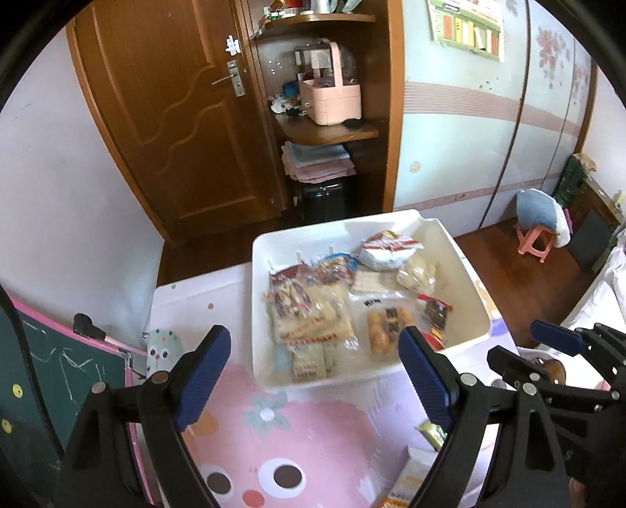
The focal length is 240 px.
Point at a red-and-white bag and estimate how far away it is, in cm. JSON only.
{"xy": [387, 250], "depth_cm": 36.2}
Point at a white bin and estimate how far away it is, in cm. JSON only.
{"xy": [259, 301], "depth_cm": 33.8}
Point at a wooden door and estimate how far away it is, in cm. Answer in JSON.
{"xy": [168, 117], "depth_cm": 87.6}
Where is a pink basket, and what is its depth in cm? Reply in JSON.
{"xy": [333, 102], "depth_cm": 69.1}
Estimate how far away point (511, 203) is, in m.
1.18
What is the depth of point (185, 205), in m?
1.31
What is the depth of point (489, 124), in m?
0.69
